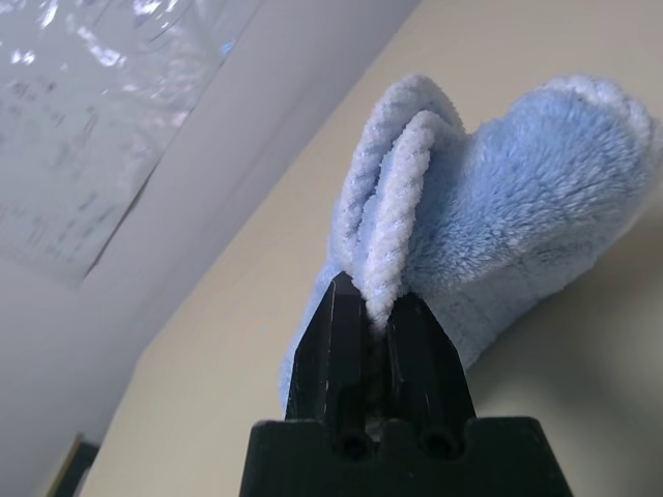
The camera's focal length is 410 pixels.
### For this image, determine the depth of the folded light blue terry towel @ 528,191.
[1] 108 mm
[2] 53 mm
1

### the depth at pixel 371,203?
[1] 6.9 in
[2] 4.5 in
2

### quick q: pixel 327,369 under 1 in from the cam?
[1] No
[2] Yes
1

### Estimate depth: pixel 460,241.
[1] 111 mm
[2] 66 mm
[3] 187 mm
1

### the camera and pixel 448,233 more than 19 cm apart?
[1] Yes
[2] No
2

